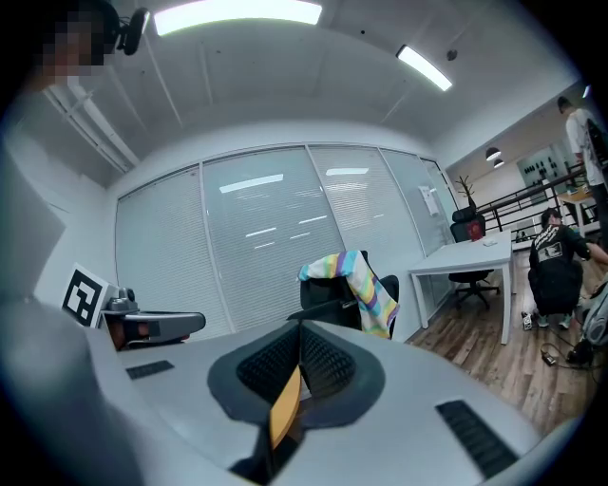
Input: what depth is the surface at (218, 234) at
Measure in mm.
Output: 1017
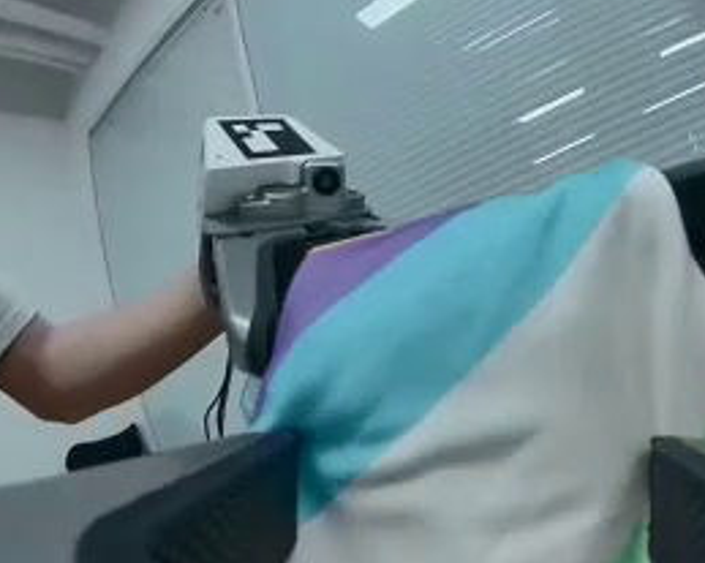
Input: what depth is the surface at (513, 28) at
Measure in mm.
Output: 669
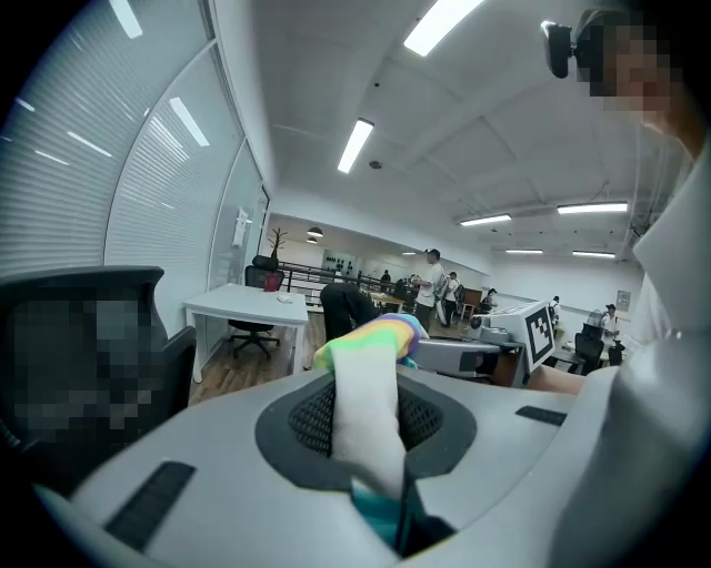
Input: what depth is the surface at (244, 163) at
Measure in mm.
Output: 1412
